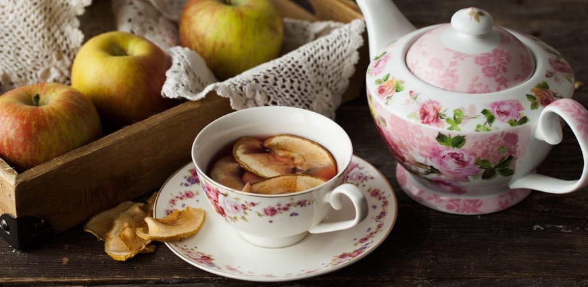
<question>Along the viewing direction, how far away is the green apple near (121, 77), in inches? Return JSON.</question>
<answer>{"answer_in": 27.4}</answer>
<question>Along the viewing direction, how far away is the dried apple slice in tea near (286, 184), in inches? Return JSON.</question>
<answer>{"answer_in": 23.6}</answer>
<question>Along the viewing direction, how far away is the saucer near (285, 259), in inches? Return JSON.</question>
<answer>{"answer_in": 23.7}</answer>
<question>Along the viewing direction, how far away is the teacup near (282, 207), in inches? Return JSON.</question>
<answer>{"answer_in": 22.8}</answer>
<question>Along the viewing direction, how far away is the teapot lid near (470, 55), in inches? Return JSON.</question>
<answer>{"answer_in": 24.1}</answer>
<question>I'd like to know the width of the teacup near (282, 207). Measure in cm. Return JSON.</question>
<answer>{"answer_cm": 8.9}</answer>
